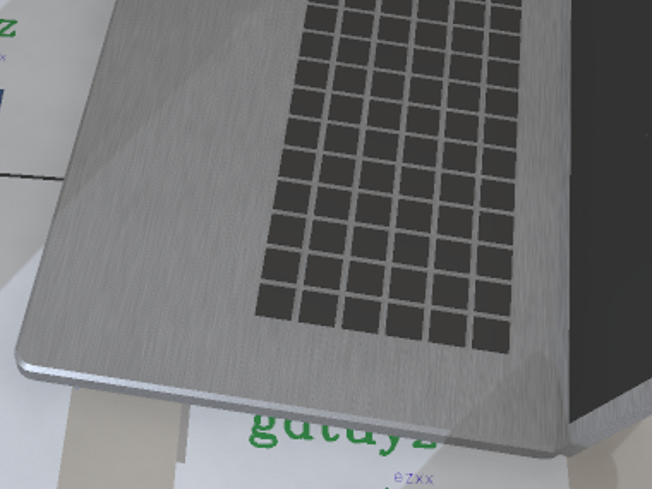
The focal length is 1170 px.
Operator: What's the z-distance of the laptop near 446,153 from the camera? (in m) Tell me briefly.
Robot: Roughly 0.566 meters from the viewpoint.
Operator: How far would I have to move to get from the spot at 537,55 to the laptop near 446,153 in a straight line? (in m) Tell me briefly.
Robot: Close to 0.084 meters.
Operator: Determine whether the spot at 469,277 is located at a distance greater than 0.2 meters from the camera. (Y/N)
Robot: Y.
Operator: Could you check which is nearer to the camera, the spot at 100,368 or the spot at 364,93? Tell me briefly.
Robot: The spot at 100,368 sits closer.
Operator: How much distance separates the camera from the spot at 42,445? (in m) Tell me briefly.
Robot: About 0.476 meters.
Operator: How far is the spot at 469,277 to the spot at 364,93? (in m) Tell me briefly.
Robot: roughly 0.113 meters
